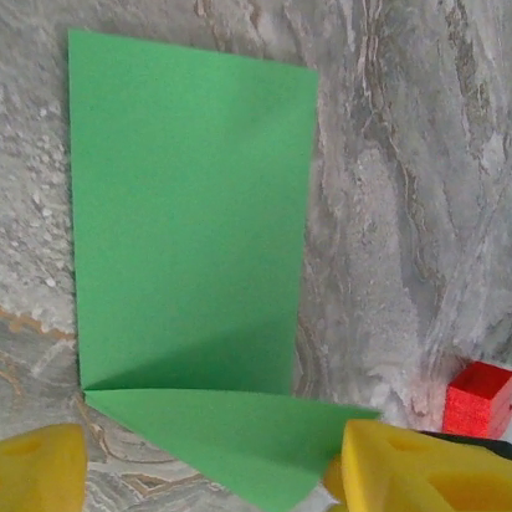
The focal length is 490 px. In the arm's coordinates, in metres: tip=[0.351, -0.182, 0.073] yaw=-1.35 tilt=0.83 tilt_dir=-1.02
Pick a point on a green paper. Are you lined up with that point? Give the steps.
Green paper: at (266, 445)
Where the gripper would land if lowered vertically: (60, 364)
Offset right in the image ≈ 0.067 m
Offset up in the image ≈ -0.047 m
Image right, in the arm's axes = (cos(yaw), sin(yaw)) = (cos(-1.35), sin(-1.35)) = (0.219, -0.976)
Image up, in the arm's axes = (-sin(yaw), cos(yaw)) = (0.976, 0.219)
Move = offset right × image right + offset up × image up = 0.067 × (0.219, -0.976) + (-0.047) × (0.976, 0.219) = (-0.031, -0.076) m
Target = tip + move = (0.351, -0.182) + (-0.031, -0.076) = (0.320, -0.258) m
Length of the move = √((-0.031)² + (-0.076)²) = 0.082 m
Lined up (within 0.02 m)? 0.082 ≥ 0.02, so no
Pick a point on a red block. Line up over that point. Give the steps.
Red block: at (479, 406)
Where the gripper would land if lowered vertically: (60, 364)
Offset right in the image ≈ 0.326 m
Offset up in the image ≈ -0.128 m
Image right, in the arm's axes = (cos(yaw), sin(yaw)) = (cos(-1.35), sin(-1.35)) = (0.219, -0.976)
Image up, in the arm's axes = (-sin(yaw), cos(yaw)) = (0.976, 0.219)
Move = offset right × image right + offset up × image up = 0.326 × (0.219, -0.976) + (-0.128) × (0.976, 0.219) = (-0.054, -0.346) m
Target = tip + move = (0.351, -0.182) + (-0.054, -0.346) = (0.297, -0.528) m
Length of the move = √((-0.054)² + (-0.346)²) = 0.350 m
Lined up before moving (within 0.02 m)? 0.350 ≥ 0.02, so no
